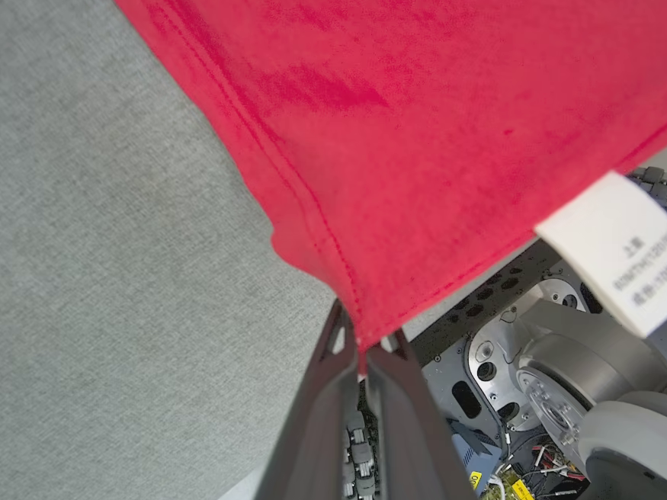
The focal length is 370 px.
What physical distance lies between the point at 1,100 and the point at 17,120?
1.0cm

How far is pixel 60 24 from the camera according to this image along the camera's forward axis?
146 mm

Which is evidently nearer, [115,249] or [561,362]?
[115,249]

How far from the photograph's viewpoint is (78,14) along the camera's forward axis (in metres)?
0.146

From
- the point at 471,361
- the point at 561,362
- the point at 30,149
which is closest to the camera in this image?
the point at 30,149

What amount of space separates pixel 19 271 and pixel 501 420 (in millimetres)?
405

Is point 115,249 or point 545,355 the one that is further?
point 545,355

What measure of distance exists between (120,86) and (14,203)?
5.9 cm

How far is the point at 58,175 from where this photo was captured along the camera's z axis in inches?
5.67

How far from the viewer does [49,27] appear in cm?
14.5

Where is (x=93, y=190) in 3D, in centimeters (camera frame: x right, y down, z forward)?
(-9.2, -2.3, 14.8)

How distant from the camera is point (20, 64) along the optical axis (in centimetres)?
14.3

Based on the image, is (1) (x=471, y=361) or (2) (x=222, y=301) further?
(1) (x=471, y=361)

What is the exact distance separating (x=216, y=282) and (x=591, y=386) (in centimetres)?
28.5

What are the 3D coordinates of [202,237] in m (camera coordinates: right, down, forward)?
(-0.055, -0.005, 0.161)

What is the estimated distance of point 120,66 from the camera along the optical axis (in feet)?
0.465

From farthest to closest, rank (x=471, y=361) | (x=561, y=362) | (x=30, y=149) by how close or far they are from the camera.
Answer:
(x=471, y=361), (x=561, y=362), (x=30, y=149)

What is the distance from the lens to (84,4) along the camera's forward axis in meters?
0.147

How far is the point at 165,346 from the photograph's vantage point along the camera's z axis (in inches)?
6.49

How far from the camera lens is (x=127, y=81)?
142 mm

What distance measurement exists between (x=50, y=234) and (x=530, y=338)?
1.172ft

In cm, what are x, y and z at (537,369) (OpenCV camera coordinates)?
(17.6, 10.2, 30.1)

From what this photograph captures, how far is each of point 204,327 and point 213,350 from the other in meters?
0.012
